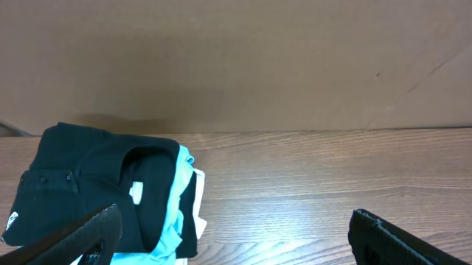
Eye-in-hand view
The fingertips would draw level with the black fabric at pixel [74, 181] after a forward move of 7.5 inches.
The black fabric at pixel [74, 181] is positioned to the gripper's left.
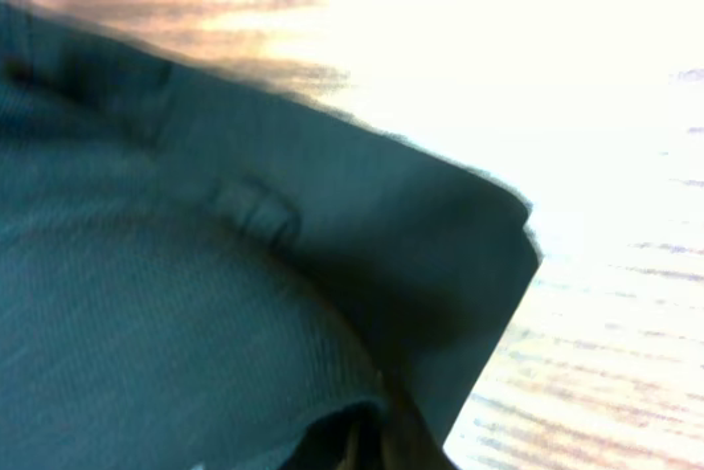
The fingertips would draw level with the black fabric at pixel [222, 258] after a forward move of 2.3 inches.
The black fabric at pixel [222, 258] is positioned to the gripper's left.
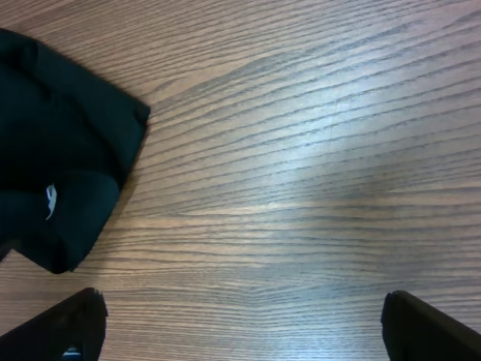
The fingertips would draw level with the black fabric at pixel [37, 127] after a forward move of 9.5 inches.
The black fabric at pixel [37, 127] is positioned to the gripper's left.
